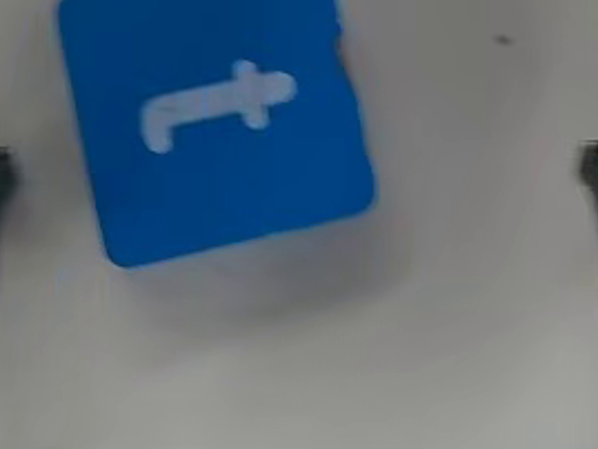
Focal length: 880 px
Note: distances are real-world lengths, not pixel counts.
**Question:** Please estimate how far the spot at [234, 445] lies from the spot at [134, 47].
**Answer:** 49 mm

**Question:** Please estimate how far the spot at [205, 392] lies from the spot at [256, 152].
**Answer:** 31 mm

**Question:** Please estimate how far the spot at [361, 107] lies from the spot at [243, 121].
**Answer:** 20 mm

